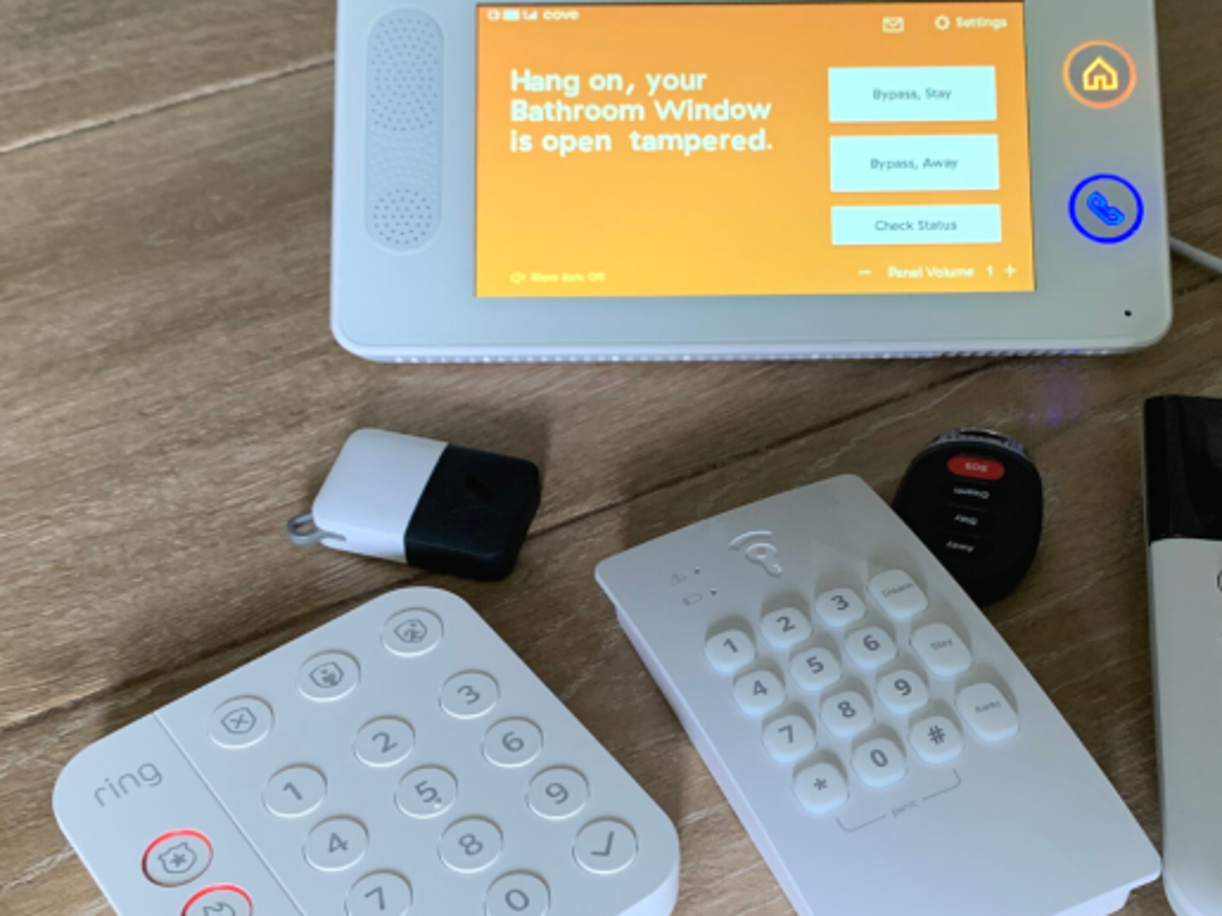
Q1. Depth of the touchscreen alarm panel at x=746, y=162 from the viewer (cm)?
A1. 54.6 centimeters

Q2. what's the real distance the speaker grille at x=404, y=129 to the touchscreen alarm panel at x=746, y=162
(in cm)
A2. 9.7 centimeters

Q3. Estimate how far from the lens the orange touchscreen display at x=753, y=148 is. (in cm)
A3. 54.7 centimeters

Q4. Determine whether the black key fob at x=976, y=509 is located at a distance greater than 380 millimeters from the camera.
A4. yes

